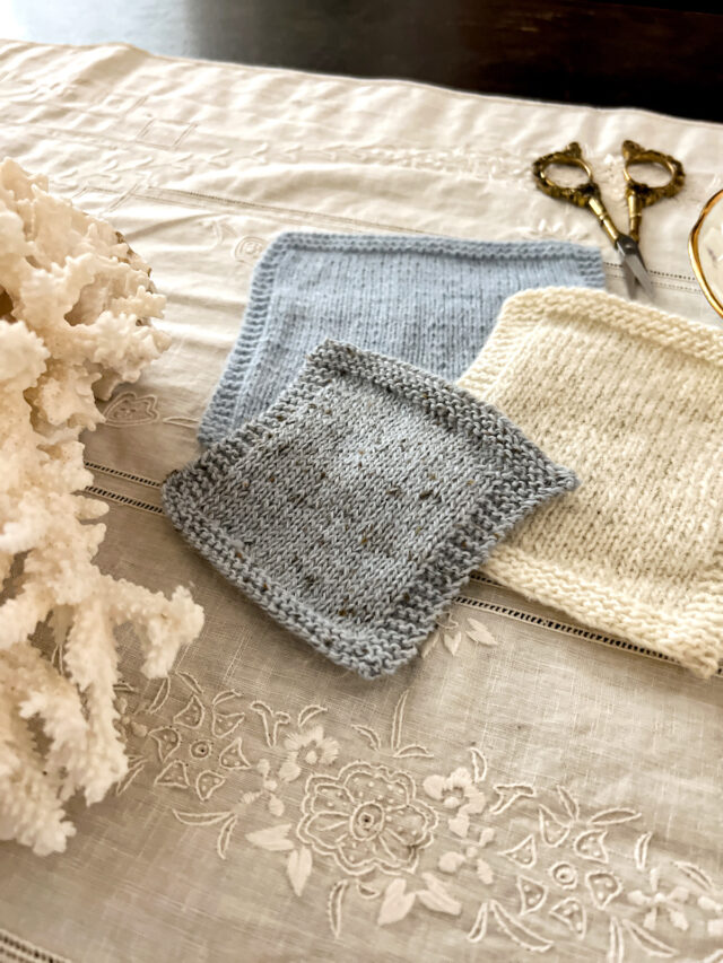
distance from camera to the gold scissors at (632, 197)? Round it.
Close to 44 cm.

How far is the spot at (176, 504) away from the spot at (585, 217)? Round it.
22 cm

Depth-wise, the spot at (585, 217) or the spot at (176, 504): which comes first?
The spot at (176, 504) is nearer.

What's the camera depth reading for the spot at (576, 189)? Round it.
Roughly 45 cm from the viewpoint.

